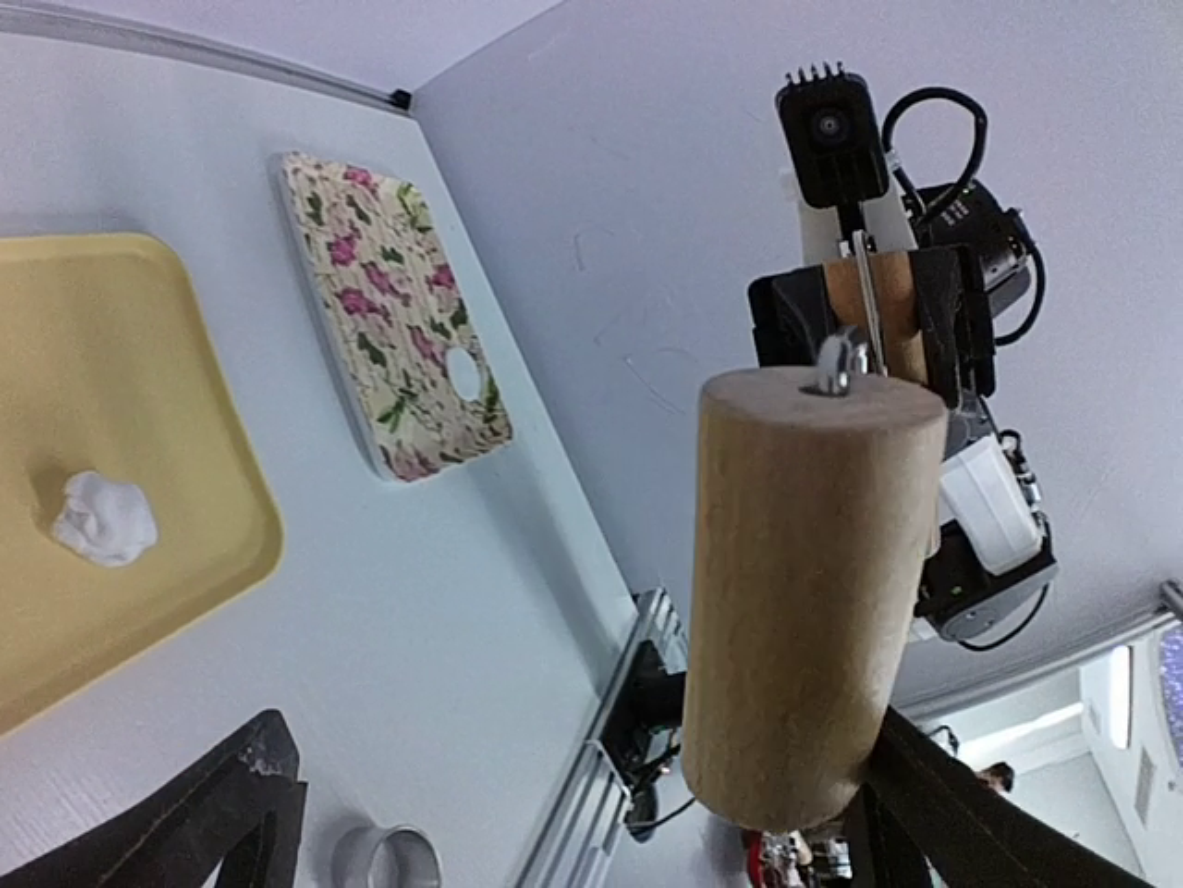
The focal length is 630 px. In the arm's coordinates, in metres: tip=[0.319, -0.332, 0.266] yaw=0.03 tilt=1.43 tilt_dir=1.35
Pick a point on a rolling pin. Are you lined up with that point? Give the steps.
Rolling pin: pixel (819, 481)
Where the gripper would land, going straight down: (64, 774)
Offset right in the picture ≈ -0.036 m, after correcting for the viewing angle (in raw pixels, the point is right of the landing spot)
Offset up in the picture ≈ 0.007 m
Picture right, in the arm's axes = (cos(yaw), sin(yaw)) = (cos(0.03), sin(0.03)) = (1.000, 0.030)
Picture up, in the arm's axes = (-sin(yaw), cos(yaw)) = (-0.030, 1.000)
Move = offset right × picture right + offset up × picture up = -0.036 × (1.000, 0.030) + 0.007 × (-0.030, 1.000) = (-0.036, 0.006) m
New position = tip + move = (0.319, -0.332) + (-0.036, 0.006) = (0.283, -0.326) m
Distance to move = √((-0.036)² + 0.006²) = 0.036 m
Lined up (within 0.02 m)? 0.036 ≥ 0.02, so no
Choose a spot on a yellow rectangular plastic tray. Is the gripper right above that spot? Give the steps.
Yellow rectangular plastic tray: pixel (113, 387)
Where the gripper would land, going straight down: (64, 774)
Offset right in the picture ≈ -0.069 m, after correcting for the viewing angle (in raw pixels, the point is right of the landing spot)
Offset up in the picture ≈ 0.185 m
Picture right, in the arm's axes = (cos(yaw), sin(yaw)) = (cos(0.03), sin(0.03)) = (1.000, 0.030)
Picture up, in the arm's axes = (-sin(yaw), cos(yaw)) = (-0.030, 1.000)
Move = offset right × picture right + offset up × picture up = -0.069 × (1.000, 0.030) + 0.185 × (-0.030, 1.000) = (-0.075, 0.183) m
New position = tip + move = (0.319, -0.332) + (-0.075, 0.183) = (0.244, -0.149) m
Distance to move = √((-0.075)² + 0.183²) = 0.198 m
Lined up (within 0.02 m)? 0.198 ≥ 0.02, so no
